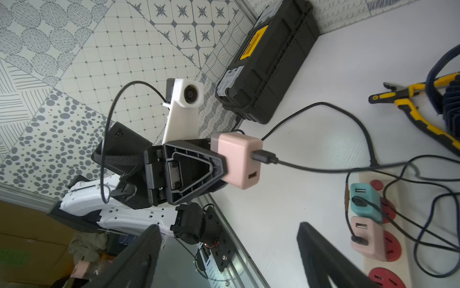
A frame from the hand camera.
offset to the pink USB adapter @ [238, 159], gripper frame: 0.7 cm right, 1.8 cm up, 4.7 cm forward
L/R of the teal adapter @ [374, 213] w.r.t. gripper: Right
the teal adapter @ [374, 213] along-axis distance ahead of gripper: 9.5 cm
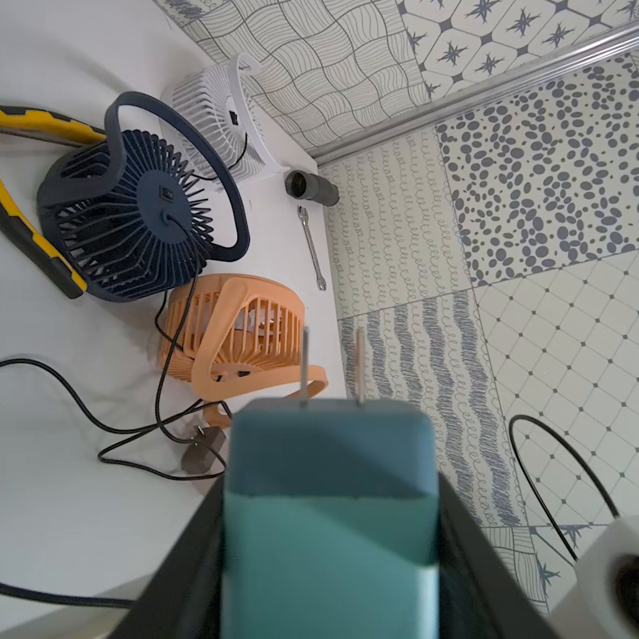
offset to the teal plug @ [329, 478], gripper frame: 0.0 cm left, 2.1 cm up, 1.1 cm back
